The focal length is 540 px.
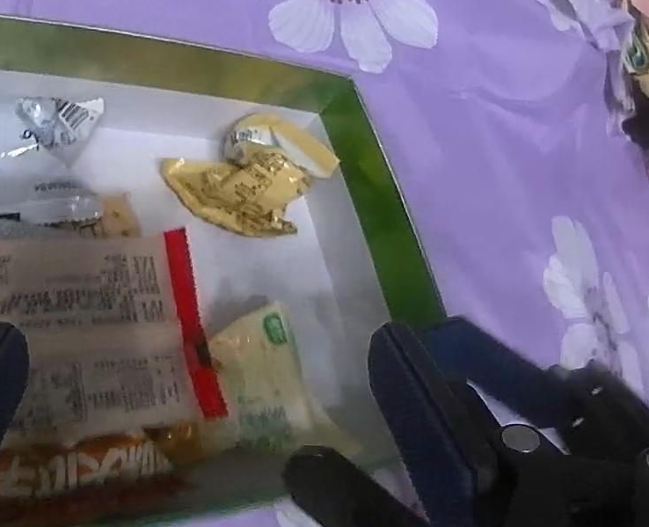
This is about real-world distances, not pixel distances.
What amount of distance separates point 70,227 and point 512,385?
0.180 meters

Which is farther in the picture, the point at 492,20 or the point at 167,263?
the point at 492,20

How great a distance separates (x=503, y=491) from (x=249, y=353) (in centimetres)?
16.6

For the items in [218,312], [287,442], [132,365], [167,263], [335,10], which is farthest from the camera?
[335,10]

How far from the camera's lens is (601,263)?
580mm

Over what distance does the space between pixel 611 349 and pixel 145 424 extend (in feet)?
1.588

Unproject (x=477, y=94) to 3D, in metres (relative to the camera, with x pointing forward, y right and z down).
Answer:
(0.521, 0.163, -0.164)

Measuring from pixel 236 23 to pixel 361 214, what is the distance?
195mm

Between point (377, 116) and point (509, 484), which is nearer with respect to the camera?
point (509, 484)

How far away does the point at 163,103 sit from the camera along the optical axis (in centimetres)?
26.0

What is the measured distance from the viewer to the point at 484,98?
526mm

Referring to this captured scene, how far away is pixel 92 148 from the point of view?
25.3 cm

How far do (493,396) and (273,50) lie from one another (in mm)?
305

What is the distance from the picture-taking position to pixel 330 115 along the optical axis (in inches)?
12.06

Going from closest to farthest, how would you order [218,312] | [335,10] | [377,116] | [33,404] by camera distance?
[33,404] → [218,312] → [377,116] → [335,10]

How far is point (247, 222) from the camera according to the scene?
0.902ft

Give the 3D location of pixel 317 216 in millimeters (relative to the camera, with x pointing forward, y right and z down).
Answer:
(318, -4, -27)

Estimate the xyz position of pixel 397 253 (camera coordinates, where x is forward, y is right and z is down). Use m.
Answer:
(0.269, 0.037, -0.004)

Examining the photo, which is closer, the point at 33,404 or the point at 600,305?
the point at 33,404

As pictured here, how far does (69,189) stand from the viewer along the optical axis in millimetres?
198

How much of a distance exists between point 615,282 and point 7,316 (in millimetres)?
629

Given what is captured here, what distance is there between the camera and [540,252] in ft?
1.517

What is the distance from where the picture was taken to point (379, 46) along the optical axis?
45.9 cm
